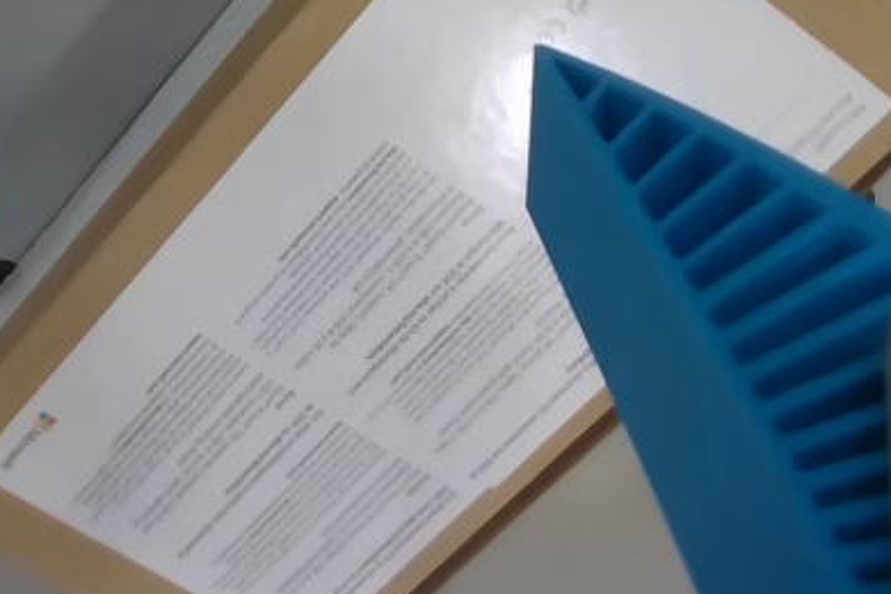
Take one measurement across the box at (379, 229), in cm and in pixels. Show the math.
Actual size ≈ 15.4 cm
Edge pixels: (203, 85), (606, 415)
Size in the image = √((606 − 203)² + (415 − 85)²) = 521 px
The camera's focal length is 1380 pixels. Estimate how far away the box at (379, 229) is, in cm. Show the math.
Depth = focal length × actual size / size in the image = 1380 × 15.4 / 521 = 40.8 cm
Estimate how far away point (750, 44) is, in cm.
35.2
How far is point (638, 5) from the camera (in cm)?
34.7
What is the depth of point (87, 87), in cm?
42.4
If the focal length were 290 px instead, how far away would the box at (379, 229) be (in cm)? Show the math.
Depth = focal length × actual size / size in the image = 290 × 15.4 / 521 = 8.6 cm
